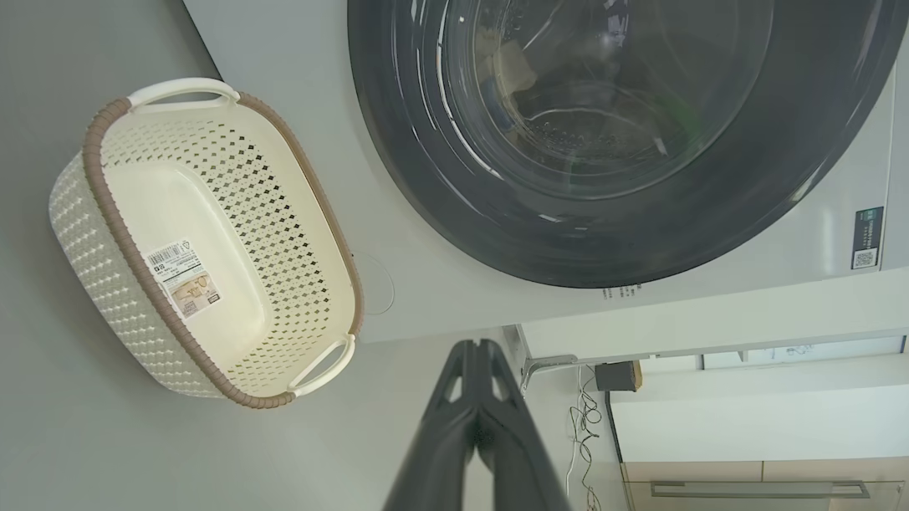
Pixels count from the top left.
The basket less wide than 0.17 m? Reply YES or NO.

NO

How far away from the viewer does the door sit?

0.353 m

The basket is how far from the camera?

0.496 m

